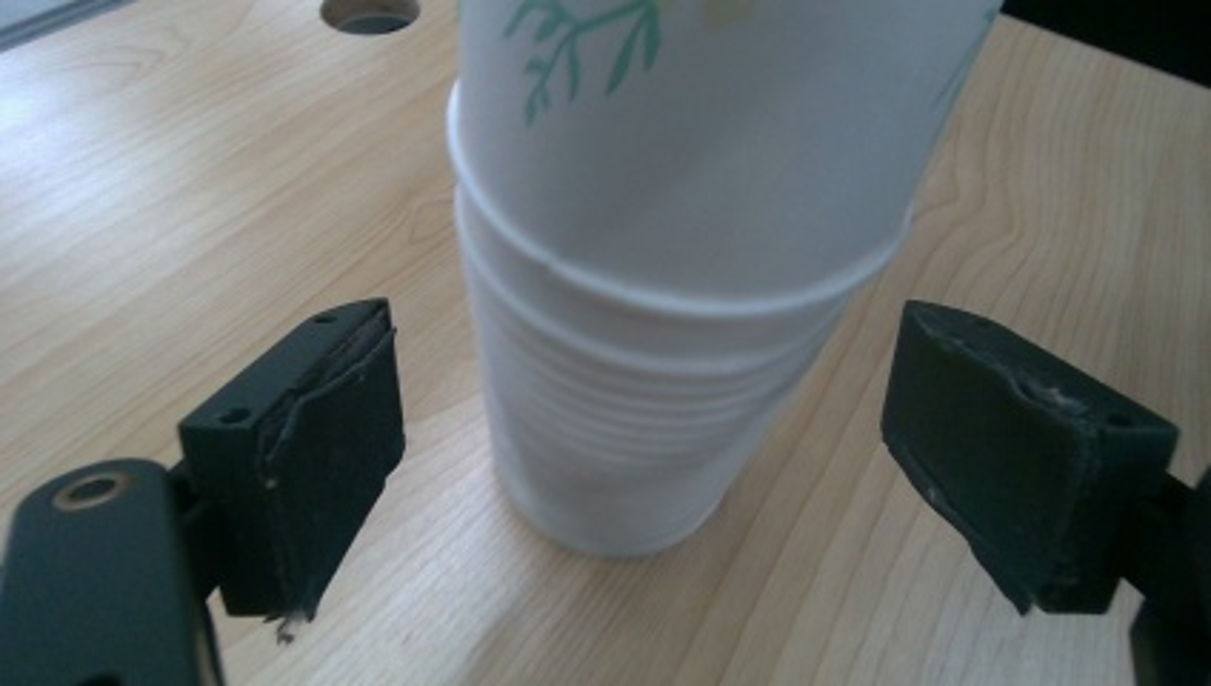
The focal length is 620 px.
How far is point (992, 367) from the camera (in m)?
0.075
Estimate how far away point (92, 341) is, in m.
0.194
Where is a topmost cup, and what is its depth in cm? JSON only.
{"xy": [692, 135], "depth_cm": 6.8}
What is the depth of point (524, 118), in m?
0.075
